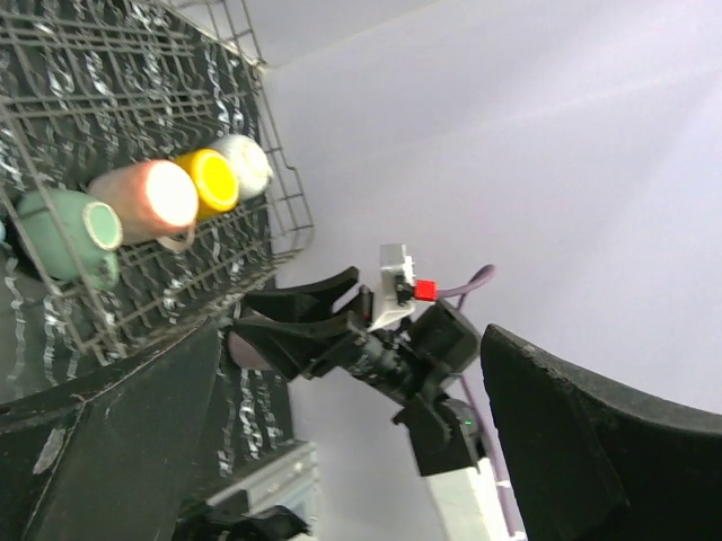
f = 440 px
The green cup at column 91, row 224 sits on which side of the fingers, left or right?
Left

how far do I still have to push forward to be even with the green cup at column 91, row 224
Answer in millimetres.
226 mm

